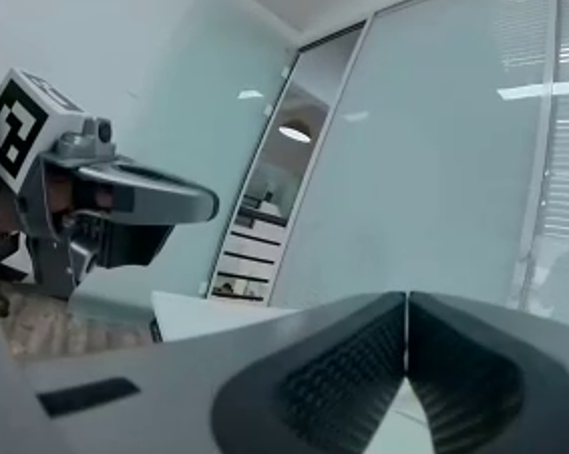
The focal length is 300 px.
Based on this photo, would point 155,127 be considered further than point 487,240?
Yes

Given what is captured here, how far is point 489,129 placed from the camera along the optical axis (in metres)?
0.74

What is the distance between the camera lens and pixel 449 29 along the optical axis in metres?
0.95

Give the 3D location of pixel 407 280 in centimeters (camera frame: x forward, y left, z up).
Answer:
(90.7, -36.3, -17.8)

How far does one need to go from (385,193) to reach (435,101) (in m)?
0.40

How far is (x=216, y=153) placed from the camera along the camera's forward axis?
6.540 ft

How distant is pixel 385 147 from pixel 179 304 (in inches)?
33.96

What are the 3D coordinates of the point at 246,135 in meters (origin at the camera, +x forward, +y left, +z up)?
(2.036, 0.271, 0.587)

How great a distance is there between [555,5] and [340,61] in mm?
1433

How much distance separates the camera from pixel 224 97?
6.390ft

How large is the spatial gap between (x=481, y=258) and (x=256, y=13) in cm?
214.8

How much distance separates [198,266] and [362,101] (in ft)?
4.72

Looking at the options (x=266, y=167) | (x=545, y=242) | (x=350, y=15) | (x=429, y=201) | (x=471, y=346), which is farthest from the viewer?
(x=266, y=167)

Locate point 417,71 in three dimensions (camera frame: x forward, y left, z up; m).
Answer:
(1.056, -0.518, 0.638)

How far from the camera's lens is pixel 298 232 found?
145.5 cm

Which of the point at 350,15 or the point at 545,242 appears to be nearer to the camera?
the point at 545,242

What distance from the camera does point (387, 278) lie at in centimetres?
97.5

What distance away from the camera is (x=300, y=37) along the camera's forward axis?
6.707 feet

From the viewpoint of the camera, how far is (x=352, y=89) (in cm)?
138.6

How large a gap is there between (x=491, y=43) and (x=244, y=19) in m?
1.73

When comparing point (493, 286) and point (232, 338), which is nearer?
point (232, 338)

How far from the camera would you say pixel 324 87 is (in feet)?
6.40

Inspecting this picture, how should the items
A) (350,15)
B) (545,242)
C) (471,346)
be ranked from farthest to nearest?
(350,15) → (545,242) → (471,346)
